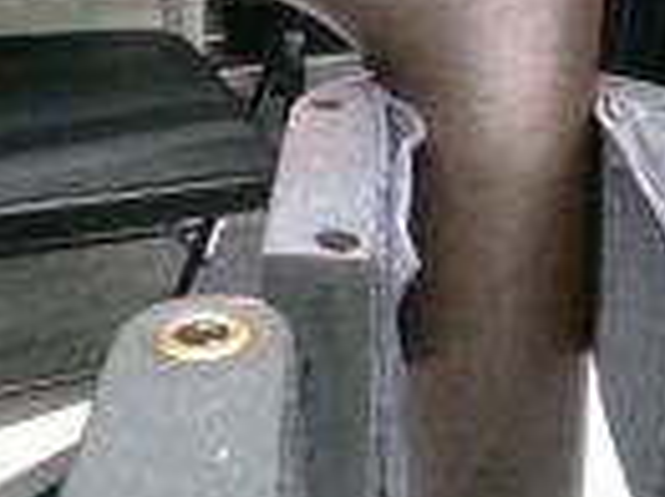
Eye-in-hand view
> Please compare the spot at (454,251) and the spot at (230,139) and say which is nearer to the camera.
the spot at (454,251)
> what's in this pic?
A close-up of grey gripper jaws on either side of a smooth brownish object, with a black padded folding chair in the background.
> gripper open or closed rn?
Partly open, with an object between the jaws.
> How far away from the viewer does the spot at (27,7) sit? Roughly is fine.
147 cm
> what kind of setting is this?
Indoors, near a folding chair
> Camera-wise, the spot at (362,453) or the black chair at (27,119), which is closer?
the spot at (362,453)
